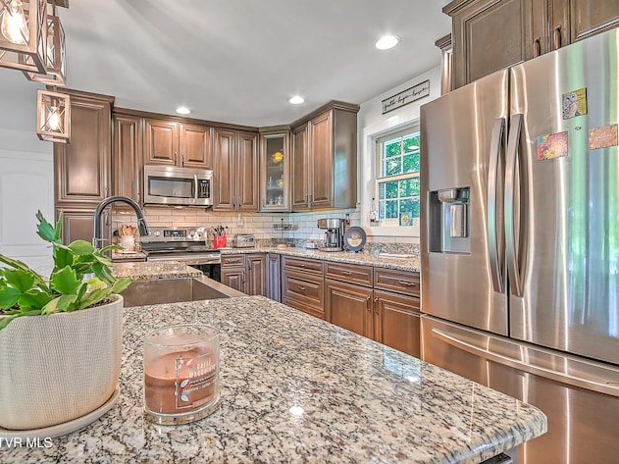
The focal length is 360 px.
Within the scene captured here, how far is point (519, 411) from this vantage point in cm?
51

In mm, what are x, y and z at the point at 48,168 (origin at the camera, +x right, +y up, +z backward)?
(-2966, 725, -4121)

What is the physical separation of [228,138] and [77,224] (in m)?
1.87

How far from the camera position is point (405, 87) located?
3173 mm

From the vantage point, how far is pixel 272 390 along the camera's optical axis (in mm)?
563

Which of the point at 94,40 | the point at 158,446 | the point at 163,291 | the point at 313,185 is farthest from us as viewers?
the point at 313,185

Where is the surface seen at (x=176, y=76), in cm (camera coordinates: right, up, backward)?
(-110, 129, -299)

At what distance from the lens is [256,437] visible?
44 cm

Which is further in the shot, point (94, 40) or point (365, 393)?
point (94, 40)

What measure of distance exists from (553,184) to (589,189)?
11 cm

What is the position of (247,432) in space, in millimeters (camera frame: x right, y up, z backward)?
(-76, -247, -447)

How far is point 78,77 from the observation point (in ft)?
9.88

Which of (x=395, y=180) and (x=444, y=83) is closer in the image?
(x=444, y=83)

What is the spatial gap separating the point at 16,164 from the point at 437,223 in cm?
442

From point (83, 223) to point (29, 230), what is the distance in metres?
1.05

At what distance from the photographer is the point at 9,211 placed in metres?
3.91

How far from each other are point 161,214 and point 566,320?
4.02 m

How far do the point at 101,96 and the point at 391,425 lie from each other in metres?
3.95

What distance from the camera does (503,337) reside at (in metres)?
1.55

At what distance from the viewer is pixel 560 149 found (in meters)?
1.35

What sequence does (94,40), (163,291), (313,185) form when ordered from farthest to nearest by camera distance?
(313,185), (94,40), (163,291)

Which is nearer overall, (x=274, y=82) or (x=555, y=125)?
(x=555, y=125)

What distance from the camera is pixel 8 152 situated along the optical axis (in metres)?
3.92
